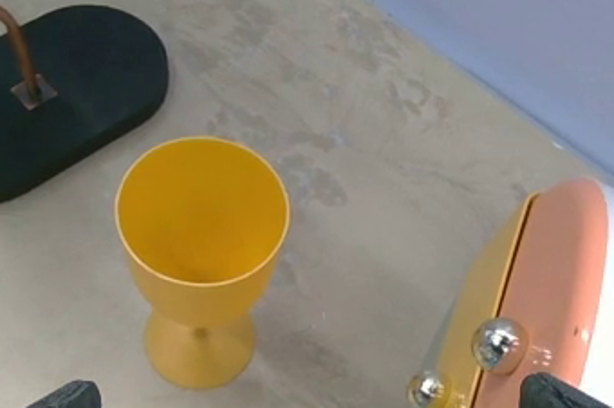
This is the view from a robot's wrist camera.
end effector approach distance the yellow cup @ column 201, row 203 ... 208 mm
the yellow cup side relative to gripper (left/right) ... left
